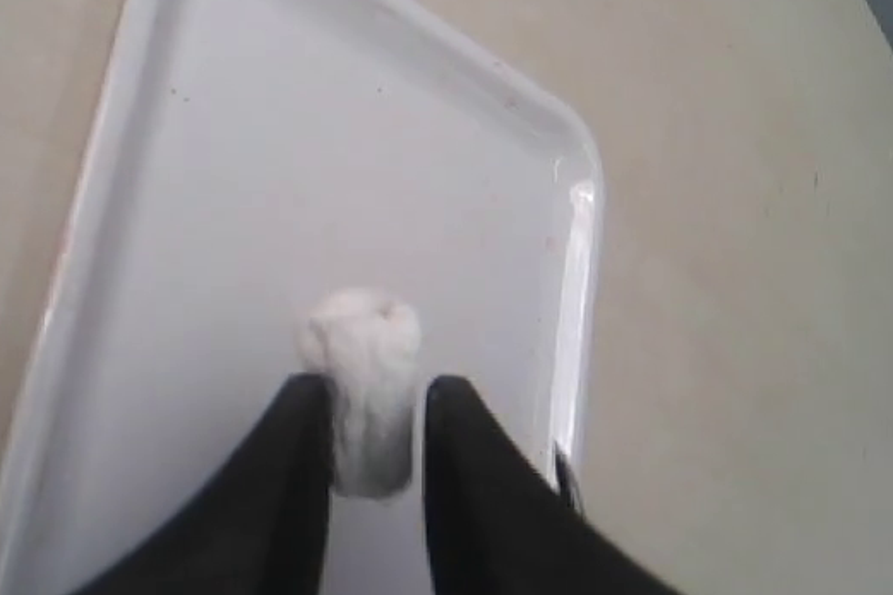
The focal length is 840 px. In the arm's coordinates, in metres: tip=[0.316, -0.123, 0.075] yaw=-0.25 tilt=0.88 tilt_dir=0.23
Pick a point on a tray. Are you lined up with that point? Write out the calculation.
Tray: at (300, 138)
Spot straight below the gripper: (100, 365)
Gap right in the picture ≈ 0.057 m
Gap up in the picture ≈ 0.051 m
Picture right, in the arm's axes = (cos(yaw), sin(yaw)) = (cos(-0.25), sin(-0.25)) = (0.969, -0.247)
Picture up, in the arm's axes = (-sin(yaw), cos(yaw)) = (0.247, 0.969)
Move = gap right × picture right + gap up × picture up = 0.057 × (0.969, -0.247) + 0.051 × (0.247, 0.969) = (0.068, 0.035) m
Target = tip + move = (0.316, -0.123) + (0.068, 0.035) = (0.384, -0.088) m
Length of the move = √(0.068² + 0.035²) = 0.076 m
Lined up (within 0.02 m)? 0.076 ≥ 0.02, so no
